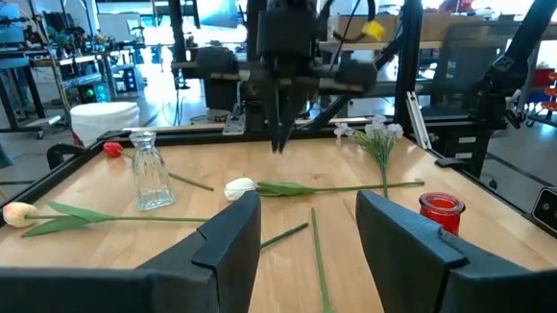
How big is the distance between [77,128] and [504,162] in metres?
3.519

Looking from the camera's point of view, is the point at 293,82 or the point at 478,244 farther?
the point at 478,244

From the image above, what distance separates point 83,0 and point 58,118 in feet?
5.890

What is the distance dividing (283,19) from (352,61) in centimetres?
8.6

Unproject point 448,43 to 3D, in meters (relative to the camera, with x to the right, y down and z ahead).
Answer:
(1.316, -0.876, 2.380)

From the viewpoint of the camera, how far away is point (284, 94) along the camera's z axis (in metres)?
0.339

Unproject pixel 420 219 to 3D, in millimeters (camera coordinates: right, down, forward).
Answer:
(37, 16, 80)

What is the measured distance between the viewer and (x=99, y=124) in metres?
2.258

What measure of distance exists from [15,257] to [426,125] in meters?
0.847

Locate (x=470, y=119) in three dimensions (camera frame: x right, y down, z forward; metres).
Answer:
(0.523, -0.101, 0.837)

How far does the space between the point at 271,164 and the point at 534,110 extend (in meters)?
4.256

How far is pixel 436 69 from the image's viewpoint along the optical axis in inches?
97.37

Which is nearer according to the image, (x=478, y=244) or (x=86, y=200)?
(x=478, y=244)

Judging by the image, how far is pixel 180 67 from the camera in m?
1.266

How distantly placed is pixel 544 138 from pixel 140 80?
17.558 feet

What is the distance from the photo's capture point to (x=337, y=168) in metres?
0.595

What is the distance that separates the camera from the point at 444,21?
2.321 metres

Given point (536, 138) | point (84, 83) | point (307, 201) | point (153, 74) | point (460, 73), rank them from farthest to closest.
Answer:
point (153, 74) > point (84, 83) > point (536, 138) > point (460, 73) > point (307, 201)

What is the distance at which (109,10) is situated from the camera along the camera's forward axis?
4.570 metres

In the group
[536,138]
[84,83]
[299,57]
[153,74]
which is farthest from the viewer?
[153,74]

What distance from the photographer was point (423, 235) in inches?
2.79

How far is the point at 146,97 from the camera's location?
15.623ft

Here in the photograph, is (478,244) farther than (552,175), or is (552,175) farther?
(552,175)
